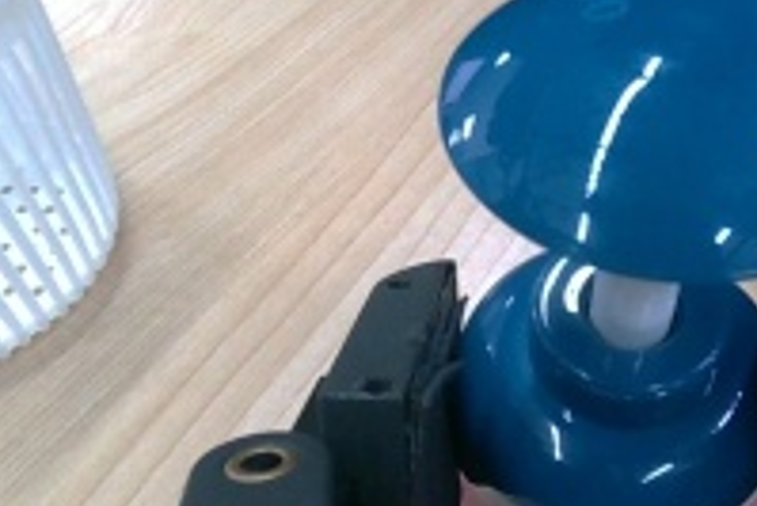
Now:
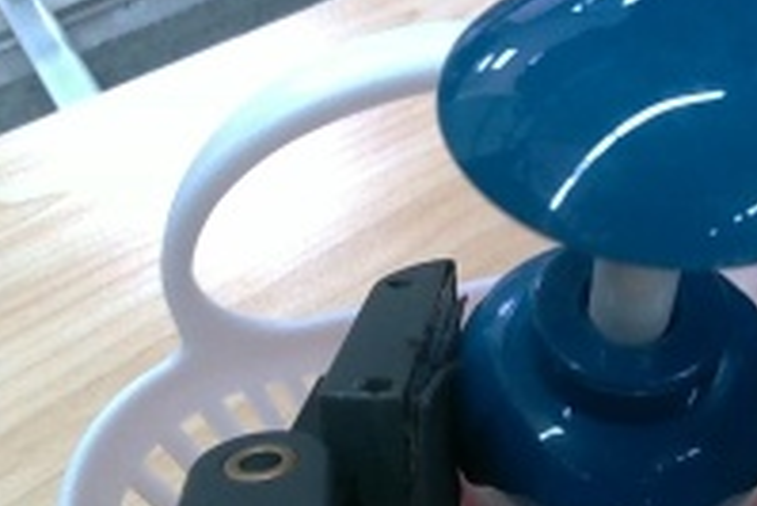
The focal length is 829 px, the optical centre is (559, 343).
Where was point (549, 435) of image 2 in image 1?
moved
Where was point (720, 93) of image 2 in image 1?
moved
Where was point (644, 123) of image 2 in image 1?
moved
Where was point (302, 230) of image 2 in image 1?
out of view
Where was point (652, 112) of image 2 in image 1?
moved
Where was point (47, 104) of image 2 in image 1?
out of view
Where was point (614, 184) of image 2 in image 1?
moved
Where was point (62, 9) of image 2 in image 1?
out of view
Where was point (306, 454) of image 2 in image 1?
on the gripper
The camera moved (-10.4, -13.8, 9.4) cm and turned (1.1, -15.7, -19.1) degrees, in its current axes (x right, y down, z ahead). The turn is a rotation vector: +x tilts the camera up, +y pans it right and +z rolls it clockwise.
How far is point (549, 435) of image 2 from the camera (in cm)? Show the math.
Match in image 1: it moved, so can't triangulate
Depth by eye ≈ 7.7 cm
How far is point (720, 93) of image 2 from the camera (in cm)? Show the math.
Match in image 1: it moved, so can't triangulate
Depth by eye ≈ 5.9 cm
